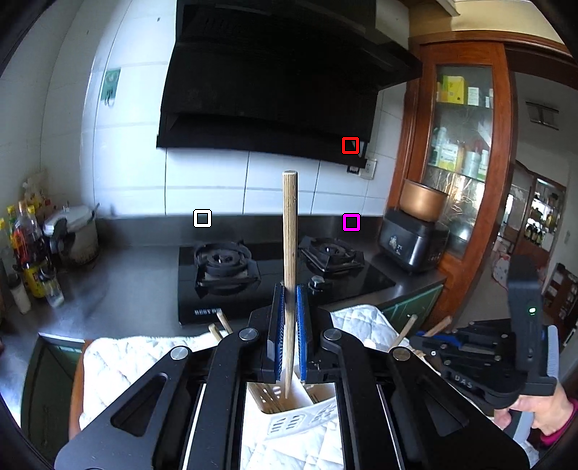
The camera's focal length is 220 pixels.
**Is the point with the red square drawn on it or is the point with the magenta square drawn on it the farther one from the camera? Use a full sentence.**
Ranking the point with the red square drawn on it and the point with the magenta square drawn on it by depth, the farther comes out as the point with the magenta square drawn on it.

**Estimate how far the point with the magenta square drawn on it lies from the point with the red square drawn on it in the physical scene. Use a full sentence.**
The point with the red square drawn on it and the point with the magenta square drawn on it sit about 16.0 in from each other.

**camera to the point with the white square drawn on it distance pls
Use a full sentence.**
The photo places the point with the white square drawn on it at a depth of 33.1 in.

